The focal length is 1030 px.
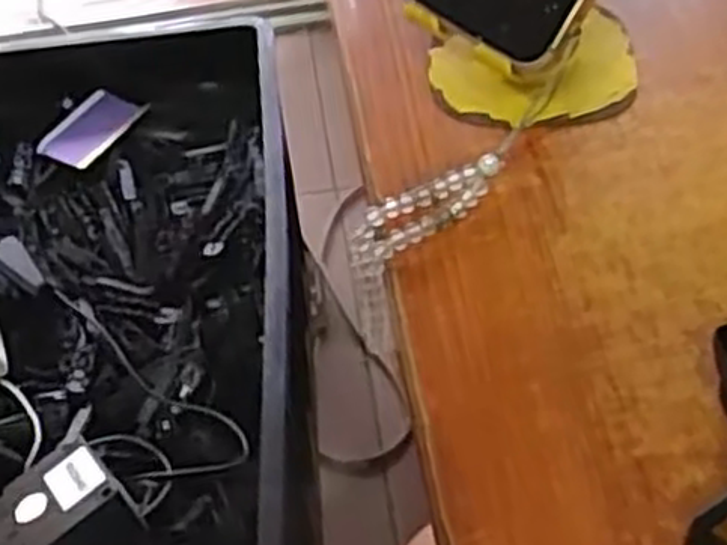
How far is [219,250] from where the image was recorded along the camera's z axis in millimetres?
866

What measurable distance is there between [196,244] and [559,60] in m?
0.521

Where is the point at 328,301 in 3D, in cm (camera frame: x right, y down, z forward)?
(-3.9, 3.3, 116.6)

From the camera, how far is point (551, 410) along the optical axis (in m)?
0.348

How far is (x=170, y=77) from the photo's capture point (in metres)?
1.021

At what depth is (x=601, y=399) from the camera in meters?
0.350

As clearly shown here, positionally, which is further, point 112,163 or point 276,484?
point 112,163

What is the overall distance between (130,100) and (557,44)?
2.231ft

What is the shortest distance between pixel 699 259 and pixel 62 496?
415 millimetres

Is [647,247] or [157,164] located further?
[157,164]

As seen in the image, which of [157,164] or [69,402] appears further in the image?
[157,164]

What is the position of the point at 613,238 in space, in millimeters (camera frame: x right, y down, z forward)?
(96, -13, 399)

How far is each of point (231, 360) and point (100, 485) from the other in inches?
8.50

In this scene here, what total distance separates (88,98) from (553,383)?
765mm

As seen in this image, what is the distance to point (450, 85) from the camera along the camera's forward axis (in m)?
0.464

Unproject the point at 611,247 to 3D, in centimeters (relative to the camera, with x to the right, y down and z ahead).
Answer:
(9.5, -1.0, 39.6)

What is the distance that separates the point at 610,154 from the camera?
0.432 metres

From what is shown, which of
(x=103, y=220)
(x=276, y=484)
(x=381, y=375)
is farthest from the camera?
(x=381, y=375)

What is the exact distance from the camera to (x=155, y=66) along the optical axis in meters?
1.018

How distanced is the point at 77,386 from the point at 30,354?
4.9 centimetres

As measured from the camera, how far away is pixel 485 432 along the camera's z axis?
34.4 cm

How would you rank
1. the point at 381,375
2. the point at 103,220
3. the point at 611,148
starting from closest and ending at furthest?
the point at 611,148
the point at 103,220
the point at 381,375

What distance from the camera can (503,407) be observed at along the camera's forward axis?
1.149ft
